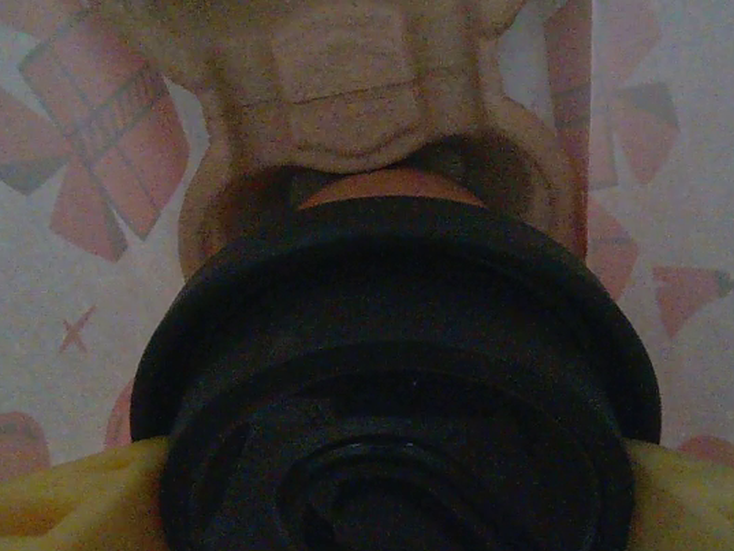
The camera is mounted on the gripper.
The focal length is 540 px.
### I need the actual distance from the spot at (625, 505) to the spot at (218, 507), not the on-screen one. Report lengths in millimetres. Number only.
59

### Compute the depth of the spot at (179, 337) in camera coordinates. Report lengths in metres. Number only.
0.082

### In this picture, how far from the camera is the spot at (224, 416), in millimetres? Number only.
71

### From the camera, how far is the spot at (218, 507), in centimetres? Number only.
7.7

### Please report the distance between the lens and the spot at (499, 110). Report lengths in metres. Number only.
0.121

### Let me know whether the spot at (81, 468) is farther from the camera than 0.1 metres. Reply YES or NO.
NO

